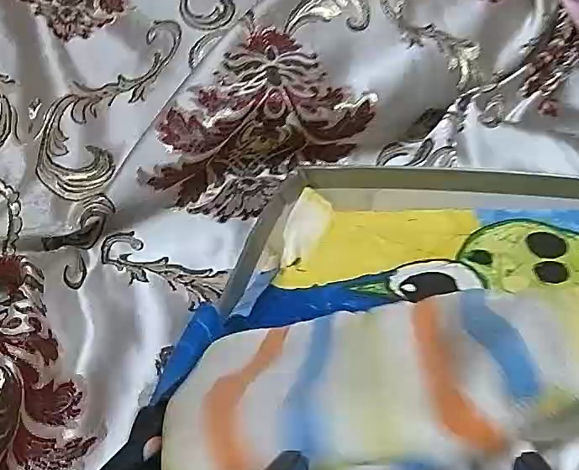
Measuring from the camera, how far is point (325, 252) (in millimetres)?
370

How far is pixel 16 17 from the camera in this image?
0.471m

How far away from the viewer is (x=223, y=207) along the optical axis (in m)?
0.422

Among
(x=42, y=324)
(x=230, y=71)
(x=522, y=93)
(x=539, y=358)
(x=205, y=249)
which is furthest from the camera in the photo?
(x=522, y=93)

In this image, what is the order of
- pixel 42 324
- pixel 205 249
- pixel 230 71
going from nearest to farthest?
1. pixel 42 324
2. pixel 205 249
3. pixel 230 71

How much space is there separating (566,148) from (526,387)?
0.325 m

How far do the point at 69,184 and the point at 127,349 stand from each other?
0.433 feet

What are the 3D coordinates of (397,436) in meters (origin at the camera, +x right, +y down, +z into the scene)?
(0.031, 0.058, 0.174)

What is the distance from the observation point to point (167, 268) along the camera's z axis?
0.367m

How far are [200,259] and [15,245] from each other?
0.118 metres

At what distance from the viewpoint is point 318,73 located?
446 millimetres

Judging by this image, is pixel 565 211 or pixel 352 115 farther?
pixel 352 115

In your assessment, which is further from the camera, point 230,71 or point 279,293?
point 230,71

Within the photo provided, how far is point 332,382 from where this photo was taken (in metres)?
0.206

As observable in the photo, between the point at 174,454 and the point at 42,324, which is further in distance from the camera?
the point at 42,324

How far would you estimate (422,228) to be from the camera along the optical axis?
37.4 cm

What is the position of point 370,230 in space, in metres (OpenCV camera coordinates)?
(0.049, -0.003, 0.380)

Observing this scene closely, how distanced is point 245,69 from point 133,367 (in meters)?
0.228

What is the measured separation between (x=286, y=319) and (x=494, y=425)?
0.171 m

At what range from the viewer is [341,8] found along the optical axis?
47.9 centimetres

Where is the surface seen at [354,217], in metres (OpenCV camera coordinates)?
(0.040, -0.011, 0.390)

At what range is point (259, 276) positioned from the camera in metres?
0.324

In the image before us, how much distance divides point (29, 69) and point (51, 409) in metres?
0.276
